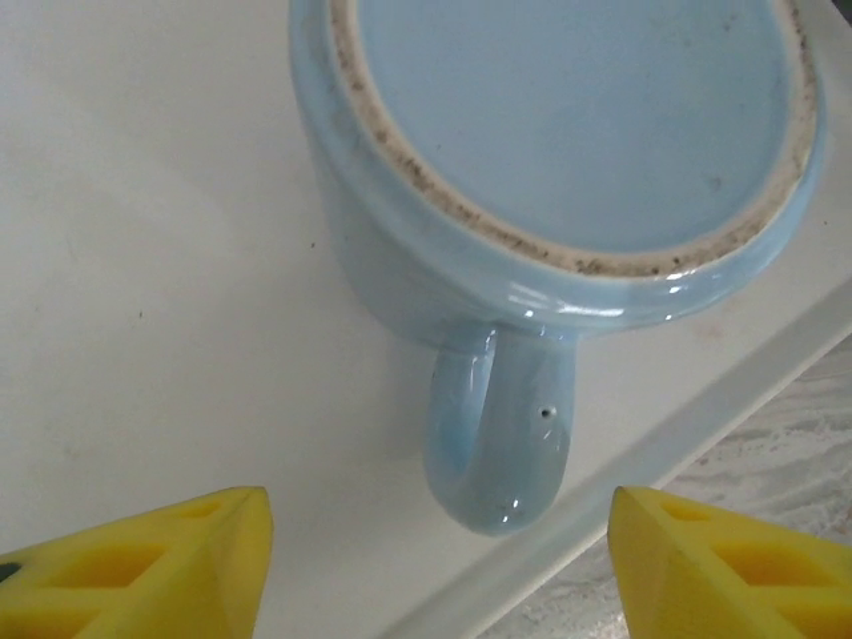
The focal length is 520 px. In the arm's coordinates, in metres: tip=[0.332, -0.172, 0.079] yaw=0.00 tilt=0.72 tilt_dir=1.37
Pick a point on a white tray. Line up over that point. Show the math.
White tray: at (191, 353)
Where the gripper would land: (404, 494)
Error right in the image ≈ -0.062 m
Error up in the image ≈ 0.038 m
Image right, in the arm's axes = (cos(yaw), sin(yaw)) = (cos(0.00), sin(0.00)) = (1.000, 0.000)
Image up, in the arm's axes = (-sin(yaw), cos(yaw)) = (0.000, 1.000)
Move = error right × image right + error up × image up = -0.062 × (1.000, 0.000) + 0.038 × (0.000, 1.000) = (-0.062, 0.038) m
Target = tip + move = (0.332, -0.172) + (-0.062, 0.038) = (0.270, -0.134) m
Length of the move = √((-0.062)² + 0.038²) = 0.073 m
Lined up before the move (within 0.02 m)? 0.073 ≥ 0.02, so no
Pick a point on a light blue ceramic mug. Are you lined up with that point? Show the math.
Light blue ceramic mug: at (549, 172)
Where the gripper would land: (404, 494)
Error right in the image ≈ 0.014 m
Error up in the image ≈ 0.055 m
Image right, in the arm's axes = (cos(yaw), sin(yaw)) = (cos(0.00), sin(0.00)) = (1.000, 0.000)
Image up, in the arm's axes = (-sin(yaw), cos(yaw)) = (0.000, 1.000)
Move = error right × image right + error up × image up = 0.014 × (1.000, 0.000) + 0.055 × (0.000, 1.000) = (0.014, 0.055) m
Target = tip + move = (0.332, -0.172) + (0.014, 0.055) = (0.346, -0.117) m
Length of the move = √(0.014² + 0.055²) = 0.057 m
Lined up (within 0.02 m)? 0.057 ≥ 0.02, so no
